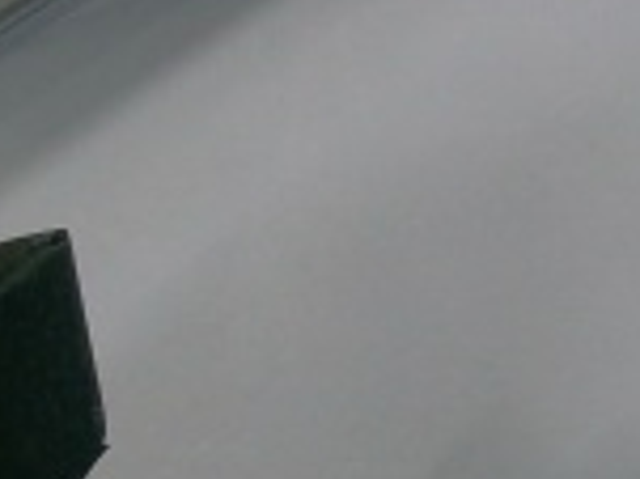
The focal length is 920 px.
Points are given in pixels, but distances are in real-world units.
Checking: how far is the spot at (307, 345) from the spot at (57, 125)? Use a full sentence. Taking depth into account, the spot at (307, 345) and the spot at (57, 125) are 8 cm apart.
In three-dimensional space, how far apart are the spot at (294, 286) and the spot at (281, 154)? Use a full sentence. The spot at (294, 286) and the spot at (281, 154) sit about 3 cm from each other.
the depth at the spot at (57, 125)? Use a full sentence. The spot at (57, 125) has a depth from the camera of 20 cm.
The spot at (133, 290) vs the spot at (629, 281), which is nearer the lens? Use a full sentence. In the comparison between the spot at (133, 290) and the spot at (629, 281), the closer to the camera is the spot at (629, 281).
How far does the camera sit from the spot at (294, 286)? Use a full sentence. The spot at (294, 286) sits 16 cm from the camera.
